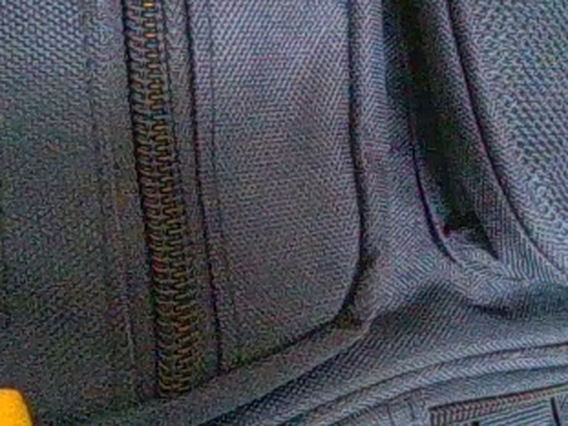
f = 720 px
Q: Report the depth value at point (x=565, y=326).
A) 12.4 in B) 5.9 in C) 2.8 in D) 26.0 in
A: B
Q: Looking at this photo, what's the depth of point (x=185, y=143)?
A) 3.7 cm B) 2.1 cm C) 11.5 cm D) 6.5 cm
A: C
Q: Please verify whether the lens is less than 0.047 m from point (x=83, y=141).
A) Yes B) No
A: B
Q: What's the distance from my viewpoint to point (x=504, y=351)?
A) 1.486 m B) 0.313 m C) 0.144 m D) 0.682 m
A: C
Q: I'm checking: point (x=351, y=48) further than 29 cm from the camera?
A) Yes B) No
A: B
